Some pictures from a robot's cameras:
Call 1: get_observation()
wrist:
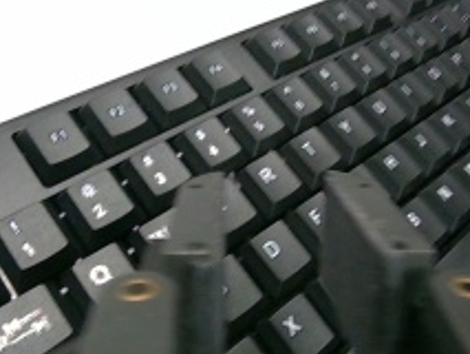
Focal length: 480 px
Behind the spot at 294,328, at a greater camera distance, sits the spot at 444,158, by 4.9cm.
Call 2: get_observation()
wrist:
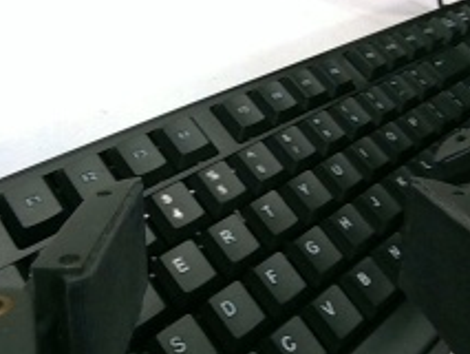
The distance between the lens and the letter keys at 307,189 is 17.7cm.
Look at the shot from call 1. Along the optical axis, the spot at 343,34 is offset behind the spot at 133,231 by 6.1cm.
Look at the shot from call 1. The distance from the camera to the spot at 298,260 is 13.3cm.
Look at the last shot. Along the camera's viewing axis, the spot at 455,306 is 8.3cm out.
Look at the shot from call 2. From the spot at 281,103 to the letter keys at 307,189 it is 4.1cm.
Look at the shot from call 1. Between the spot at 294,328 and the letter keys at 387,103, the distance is 9.3cm.
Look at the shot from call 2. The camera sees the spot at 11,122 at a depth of 18.2cm.
